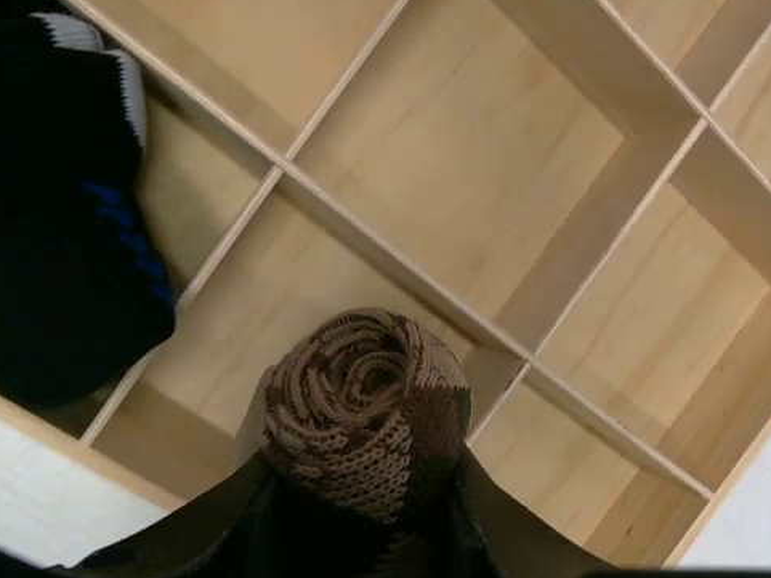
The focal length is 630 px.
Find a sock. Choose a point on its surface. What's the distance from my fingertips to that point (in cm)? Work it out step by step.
Where the fingertips would meet: pixel (375, 443), depth ~ 14.9 cm
Sock: pixel (29, 284), depth ~ 15.6 cm
Forward = object depth - fingertip depth = 15.6 - 14.9 = 0.7 cm
Right of the fingertips ~ -8.7 cm
Down from the fingertips ~ -3.9 cm
Distance = sqrt(forward**2 + right**2 + down**2) = sqrt(0.7**2 + (-8.7)**2 + (-3.9)**2) = 9.6 cm
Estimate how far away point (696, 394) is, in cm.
30.1
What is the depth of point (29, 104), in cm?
15.5
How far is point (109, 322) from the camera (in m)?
0.17
